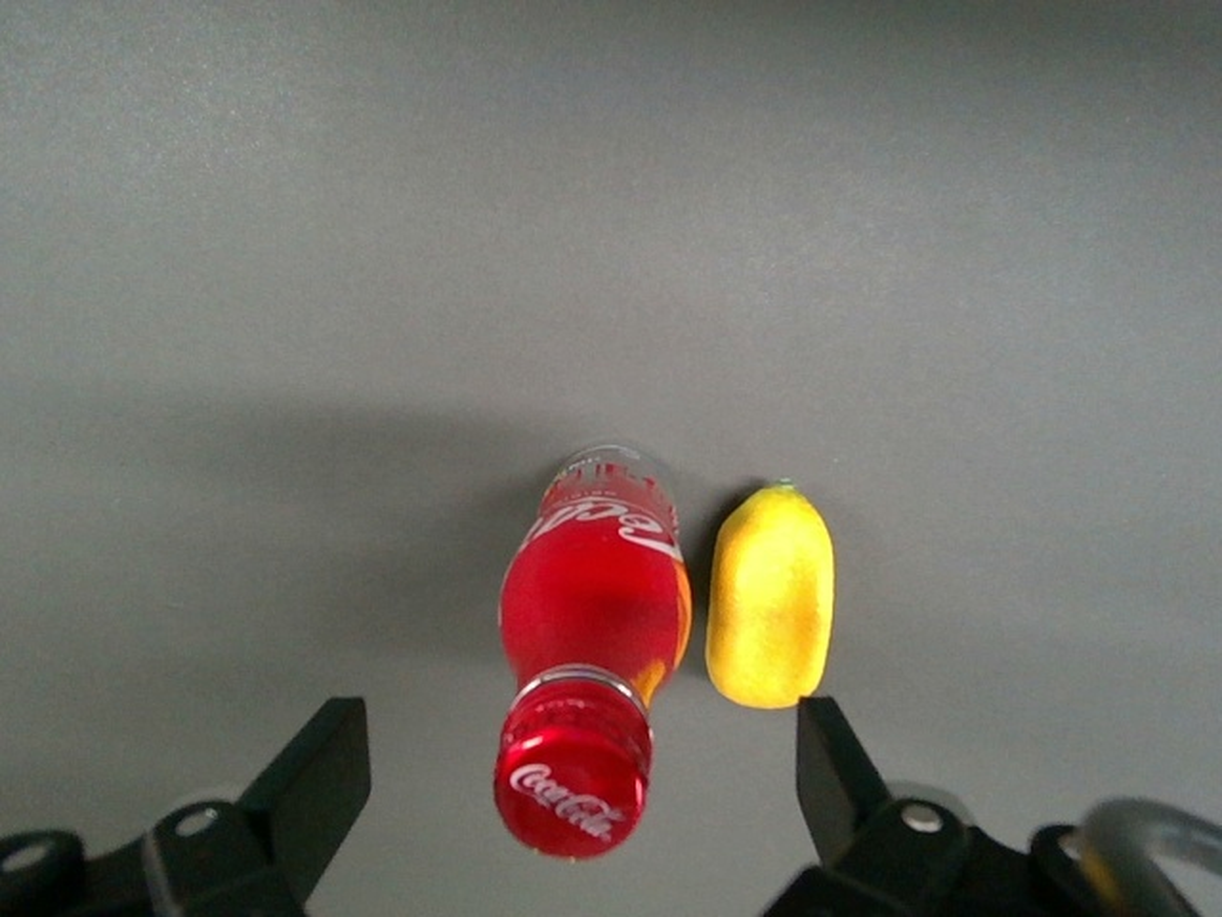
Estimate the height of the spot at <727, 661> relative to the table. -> 3.8 centimeters
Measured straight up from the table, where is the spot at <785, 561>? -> 4.3 centimeters
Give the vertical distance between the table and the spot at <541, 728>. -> 17.7 centimeters
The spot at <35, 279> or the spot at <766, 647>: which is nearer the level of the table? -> the spot at <35, 279>
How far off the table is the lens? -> 28.2 centimeters
